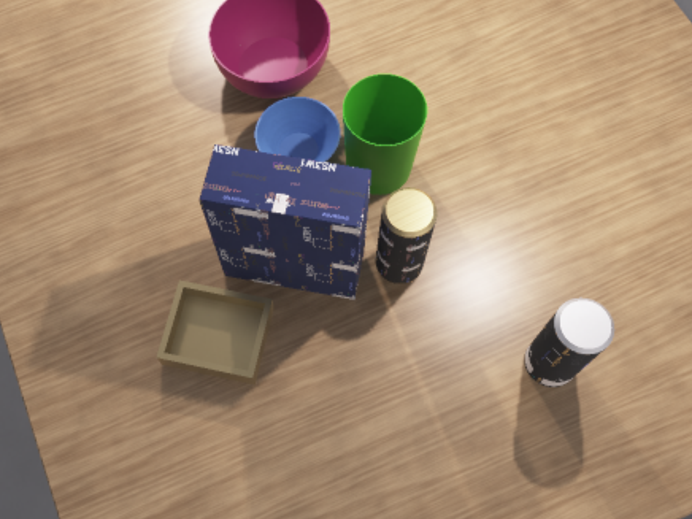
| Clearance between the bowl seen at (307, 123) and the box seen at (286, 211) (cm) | 6 centimetres |
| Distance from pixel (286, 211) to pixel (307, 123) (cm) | 26 centimetres |
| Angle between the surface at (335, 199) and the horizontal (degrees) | 0° |
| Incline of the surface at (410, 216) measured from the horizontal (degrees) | 0° |
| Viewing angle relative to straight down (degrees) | 22° |
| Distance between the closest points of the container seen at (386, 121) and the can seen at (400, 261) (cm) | 5 centimetres |
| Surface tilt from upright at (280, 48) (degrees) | 90° |
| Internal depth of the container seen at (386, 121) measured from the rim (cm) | 11 centimetres |
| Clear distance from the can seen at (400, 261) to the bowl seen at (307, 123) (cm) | 11 centimetres |
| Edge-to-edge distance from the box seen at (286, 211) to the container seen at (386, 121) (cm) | 7 centimetres |
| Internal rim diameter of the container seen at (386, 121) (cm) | 8 centimetres |
